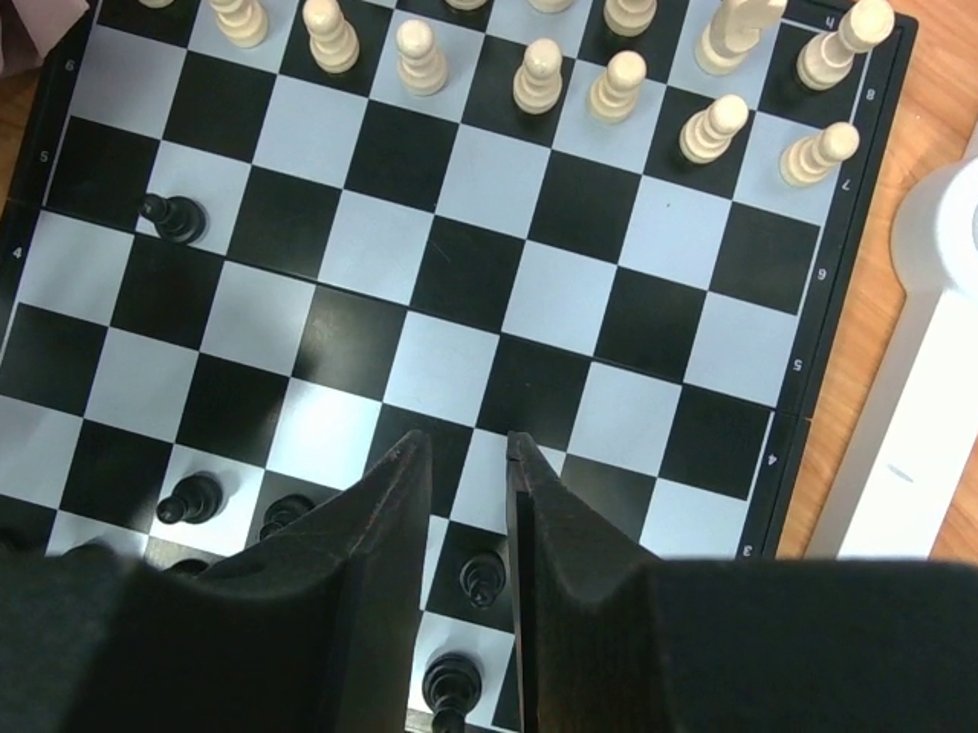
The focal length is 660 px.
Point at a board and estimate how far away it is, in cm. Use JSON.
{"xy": [474, 271], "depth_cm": 21.9}
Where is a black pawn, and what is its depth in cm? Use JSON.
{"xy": [178, 217], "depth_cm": 20.8}
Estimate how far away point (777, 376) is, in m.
0.221
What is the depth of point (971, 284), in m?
0.213
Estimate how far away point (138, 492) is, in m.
0.217
